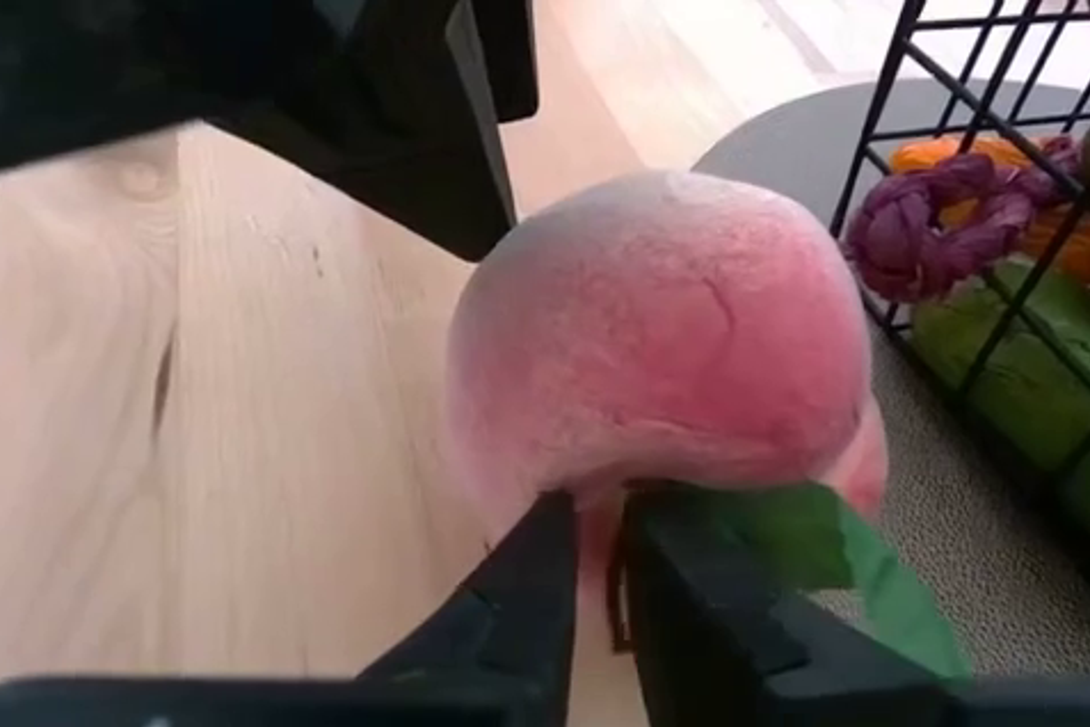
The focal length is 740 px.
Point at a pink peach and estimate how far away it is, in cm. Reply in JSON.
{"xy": [659, 344], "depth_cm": 8.8}
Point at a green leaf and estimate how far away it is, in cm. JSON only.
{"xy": [830, 572], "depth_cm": 8.8}
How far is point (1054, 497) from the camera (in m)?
0.158
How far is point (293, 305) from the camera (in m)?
0.183
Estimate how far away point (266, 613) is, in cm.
13.5
